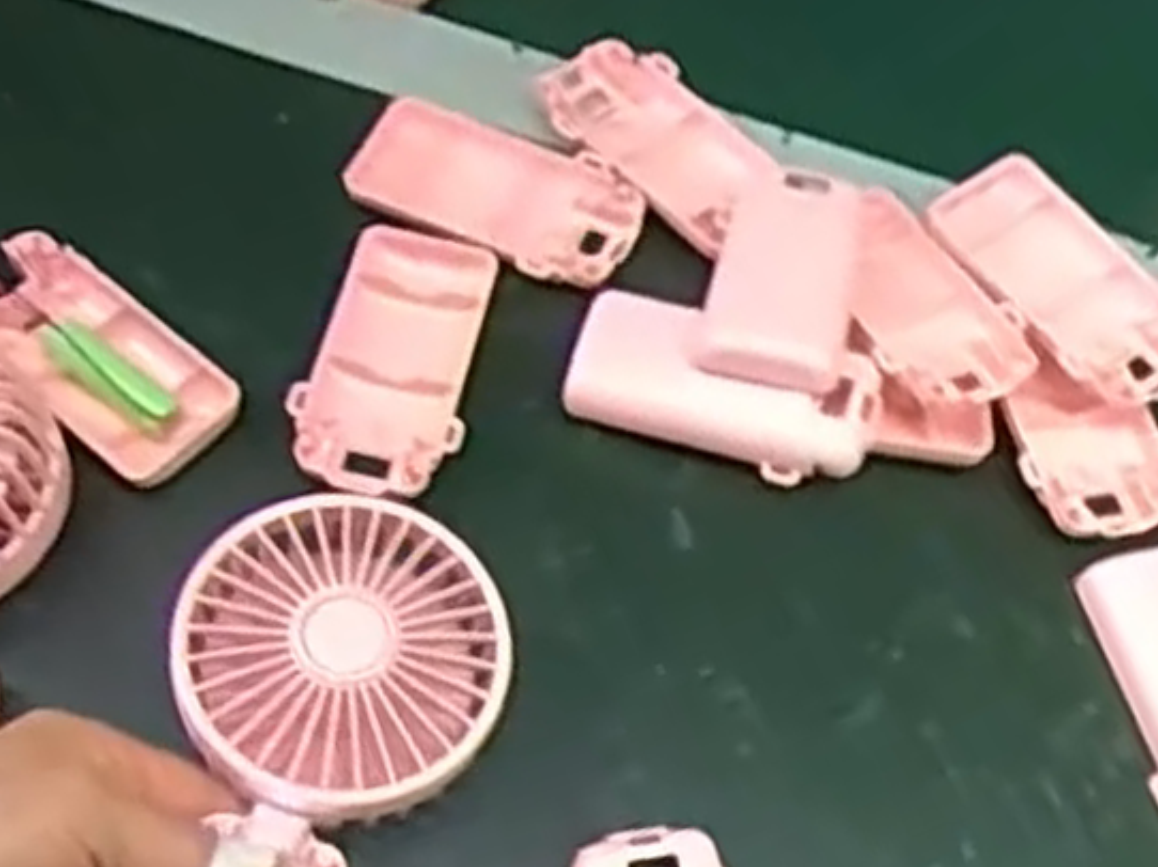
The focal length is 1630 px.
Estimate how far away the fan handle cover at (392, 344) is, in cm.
50.6
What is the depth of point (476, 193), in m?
0.530
